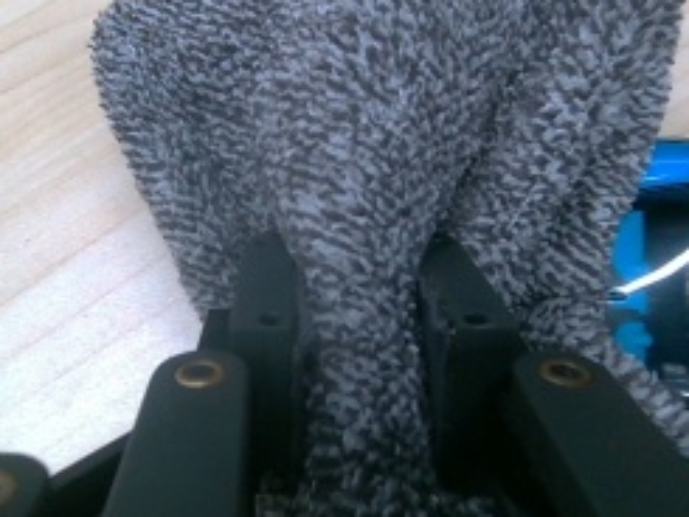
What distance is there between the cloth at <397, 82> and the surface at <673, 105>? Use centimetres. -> Measured in 3D, the distance from the cloth at <397, 82> to the surface at <673, 105> is 9.1 centimetres.
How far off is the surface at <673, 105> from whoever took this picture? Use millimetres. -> In this image, the depth of the surface at <673, 105> is roughly 147 millimetres.
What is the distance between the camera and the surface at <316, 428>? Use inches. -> Seen from the camera, the surface at <316, 428> lies at a depth of 3.2 inches.
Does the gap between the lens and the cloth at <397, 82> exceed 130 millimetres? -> no
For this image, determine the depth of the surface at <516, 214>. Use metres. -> In this image, the depth of the surface at <516, 214> is roughly 0.094 metres.
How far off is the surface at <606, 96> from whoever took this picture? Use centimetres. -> In this image, the depth of the surface at <606, 96> is roughly 9.5 centimetres.
